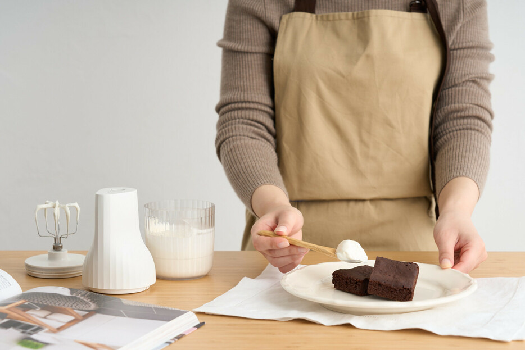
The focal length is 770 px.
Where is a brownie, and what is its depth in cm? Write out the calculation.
Position in the image: (393, 279)
Edges: (370, 278), (416, 280)
Apparent span = √((416 − 370)² + (280 − 278)²) = 46 px
Actual span ≈ 5.7 cm
Distance from the camera = focal length × actual span ÷ apparent span = 770 × 5.7 ÷ 46 = 95.4 cm
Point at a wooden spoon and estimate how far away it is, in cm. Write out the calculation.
Position in the image: (307, 245)
Edges: (259, 231), (360, 261)
Apparent span = √((360 − 259)² + (261 − 231)²) = 105 px
Actual span ≈ 14.0 cm
Distance from the camera = focal length × actual span ÷ apparent span = 770 × 14.0 ÷ 105 = 102.7 cm
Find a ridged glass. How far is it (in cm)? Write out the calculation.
Position in the image: (180, 237)
Edges: (175, 199), (186, 279)
Apparent span = √((186 − 175)² + (279 − 199)²) = 81 px
Actual span ≈ 11.1 cm
Distance from the camera = focal length × actual span ÷ apparent span = 770 × 11.1 ÷ 81 = 105.5 cm
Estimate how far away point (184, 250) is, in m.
1.05
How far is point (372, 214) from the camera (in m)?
1.37
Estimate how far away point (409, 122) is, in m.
1.36
